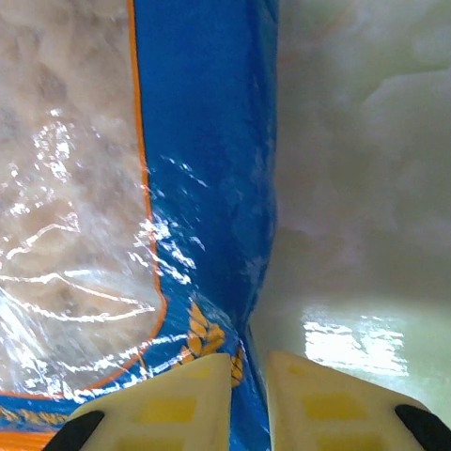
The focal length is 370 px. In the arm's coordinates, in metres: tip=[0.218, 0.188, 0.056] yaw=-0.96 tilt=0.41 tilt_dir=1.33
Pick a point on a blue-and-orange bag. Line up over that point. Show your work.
Blue-and-orange bag: pixel (202, 141)
Where the gripper would land: (282, 308)
Gap right in the picture ≈ -0.021 m
Gap up in the picture ≈ 0.060 m
Picture right, in the arm's axes = (cos(yaw), sin(yaw)) = (cos(-0.96), sin(-0.96)) = (0.574, -0.819)
Picture up, in the arm's axes = (-sin(yaw), cos(yaw)) = (0.819, 0.574)
Move = gap right × picture right + gap up × picture up = -0.021 × (0.574, -0.819) + 0.060 × (0.819, 0.574) = (0.037, 0.052) m
New position = tip + move = (0.218, 0.188) + (0.037, 0.052) = (0.255, 0.240) m
Length of the move = √(0.037² + 0.052²) = 0.064 m
Already lined up (within 0.02 m)? 0.064 ≥ 0.02, so no
